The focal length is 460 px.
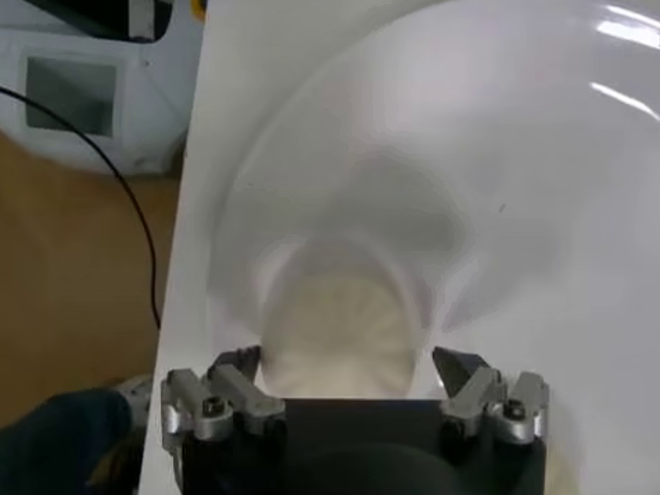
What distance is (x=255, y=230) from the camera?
0.239m

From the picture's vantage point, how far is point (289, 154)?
238 mm

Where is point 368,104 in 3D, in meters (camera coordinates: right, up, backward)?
(0.020, 0.075, -0.241)

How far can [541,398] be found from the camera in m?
0.159

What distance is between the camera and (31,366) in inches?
41.15

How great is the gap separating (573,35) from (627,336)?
159 millimetres

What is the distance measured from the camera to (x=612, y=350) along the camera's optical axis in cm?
24.4

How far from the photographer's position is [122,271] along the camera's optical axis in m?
1.034

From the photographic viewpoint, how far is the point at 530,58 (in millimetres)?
238

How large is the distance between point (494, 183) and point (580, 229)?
2.05 inches

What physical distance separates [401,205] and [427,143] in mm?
36

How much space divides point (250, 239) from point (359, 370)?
87 millimetres

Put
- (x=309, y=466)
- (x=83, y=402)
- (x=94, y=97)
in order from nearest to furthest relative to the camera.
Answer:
(x=309, y=466)
(x=94, y=97)
(x=83, y=402)

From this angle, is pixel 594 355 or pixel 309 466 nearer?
pixel 309 466

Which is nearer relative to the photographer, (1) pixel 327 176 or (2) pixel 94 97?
(1) pixel 327 176

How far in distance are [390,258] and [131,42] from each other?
747mm

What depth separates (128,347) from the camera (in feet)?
3.379

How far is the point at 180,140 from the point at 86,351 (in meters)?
0.556

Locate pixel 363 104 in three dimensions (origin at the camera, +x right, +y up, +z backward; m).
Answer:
(0.018, 0.075, -0.241)

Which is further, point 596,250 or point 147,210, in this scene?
point 147,210

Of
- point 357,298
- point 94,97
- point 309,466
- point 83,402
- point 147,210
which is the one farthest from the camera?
point 147,210

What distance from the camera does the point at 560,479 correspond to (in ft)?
0.777

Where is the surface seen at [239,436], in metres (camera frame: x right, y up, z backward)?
(-0.029, -0.060, -0.145)
